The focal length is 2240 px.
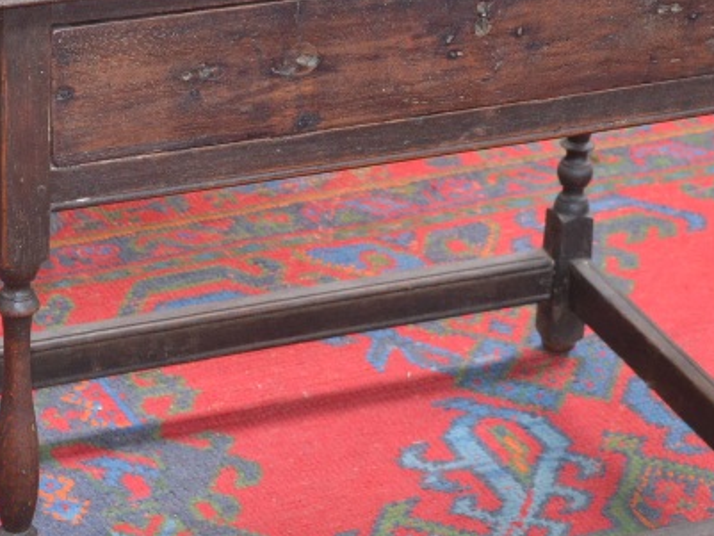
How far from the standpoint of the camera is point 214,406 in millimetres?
3244

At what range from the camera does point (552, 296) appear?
132 inches

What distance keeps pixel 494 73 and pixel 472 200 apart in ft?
4.81

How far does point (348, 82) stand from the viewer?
7.49 ft

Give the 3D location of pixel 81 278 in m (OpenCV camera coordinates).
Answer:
(-0.44, 0.02, 3.54)

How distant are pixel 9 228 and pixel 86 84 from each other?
160 mm

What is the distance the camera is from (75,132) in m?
2.18

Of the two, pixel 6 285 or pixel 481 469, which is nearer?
pixel 6 285

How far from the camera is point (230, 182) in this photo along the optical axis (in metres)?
2.28

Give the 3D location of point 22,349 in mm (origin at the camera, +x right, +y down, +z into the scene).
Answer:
(-345, 84, 2315)

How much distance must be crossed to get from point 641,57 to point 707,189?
4.87 feet

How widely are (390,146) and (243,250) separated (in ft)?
4.34

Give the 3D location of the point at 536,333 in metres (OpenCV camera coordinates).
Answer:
(0.28, 0.10, 3.48)

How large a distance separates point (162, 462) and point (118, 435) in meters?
0.10

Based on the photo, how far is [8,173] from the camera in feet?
7.07

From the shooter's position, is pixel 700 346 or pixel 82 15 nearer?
pixel 82 15

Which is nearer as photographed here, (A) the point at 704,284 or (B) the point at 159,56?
(B) the point at 159,56

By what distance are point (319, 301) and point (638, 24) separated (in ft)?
2.98

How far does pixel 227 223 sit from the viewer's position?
12.2ft

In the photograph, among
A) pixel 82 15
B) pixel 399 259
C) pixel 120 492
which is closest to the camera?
pixel 82 15

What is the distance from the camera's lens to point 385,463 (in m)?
3.13

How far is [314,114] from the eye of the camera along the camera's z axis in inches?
89.9

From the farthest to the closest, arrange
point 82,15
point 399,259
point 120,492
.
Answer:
point 399,259
point 120,492
point 82,15
